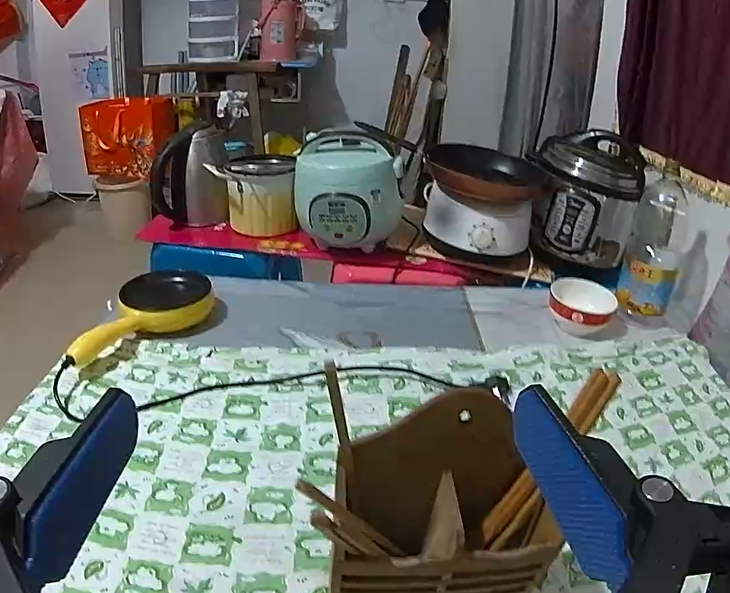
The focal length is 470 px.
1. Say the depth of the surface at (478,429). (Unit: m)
0.272m
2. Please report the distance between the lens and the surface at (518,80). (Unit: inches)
79.2in
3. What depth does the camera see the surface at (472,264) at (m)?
0.901m
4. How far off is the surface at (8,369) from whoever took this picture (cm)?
111.9cm
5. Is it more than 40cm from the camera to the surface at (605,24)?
yes
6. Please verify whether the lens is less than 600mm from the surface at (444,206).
no
